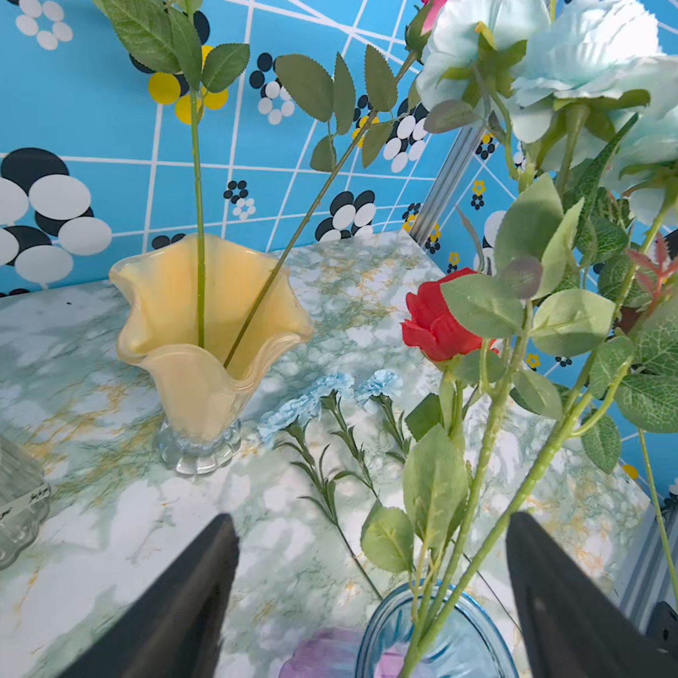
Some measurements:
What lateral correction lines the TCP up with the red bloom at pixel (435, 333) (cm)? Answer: Right by 4.6 centimeters.
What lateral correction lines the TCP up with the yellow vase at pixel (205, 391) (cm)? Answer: Left by 12.1 centimeters.
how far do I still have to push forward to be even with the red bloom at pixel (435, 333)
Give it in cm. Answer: Around 15.5 centimeters.
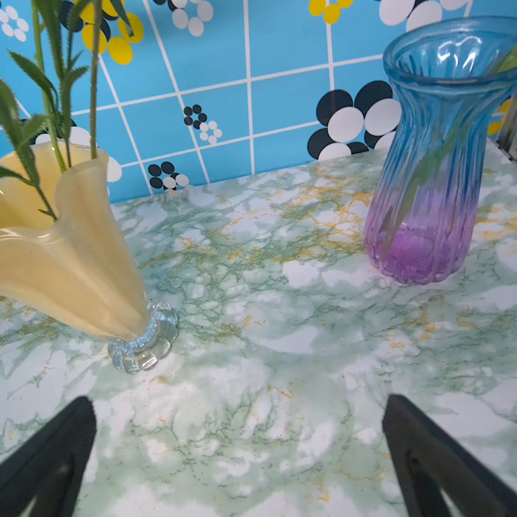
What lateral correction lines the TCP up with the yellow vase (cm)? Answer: Left by 12.7 centimeters.
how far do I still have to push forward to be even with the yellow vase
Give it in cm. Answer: Around 12.9 centimeters.
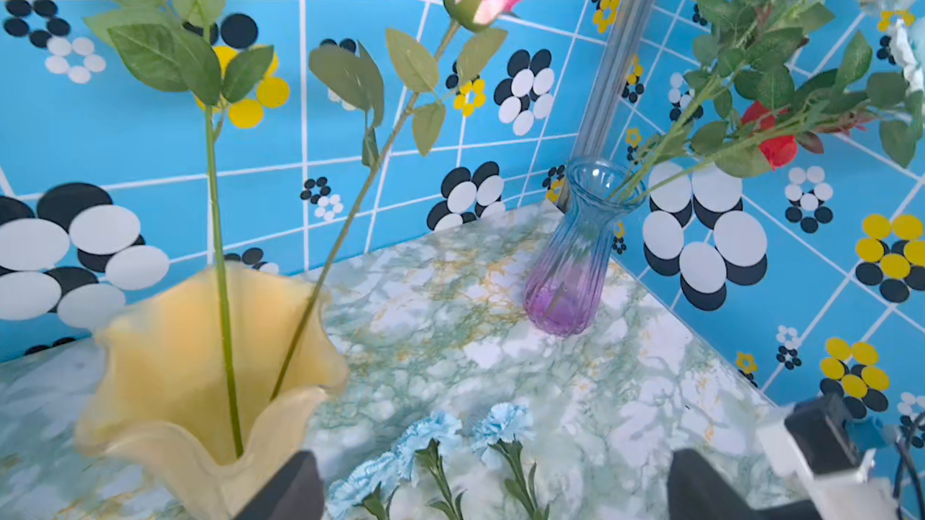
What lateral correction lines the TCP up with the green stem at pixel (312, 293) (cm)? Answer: Left by 12.7 centimeters.
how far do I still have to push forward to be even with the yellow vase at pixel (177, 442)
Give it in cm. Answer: Around 11.3 centimeters.
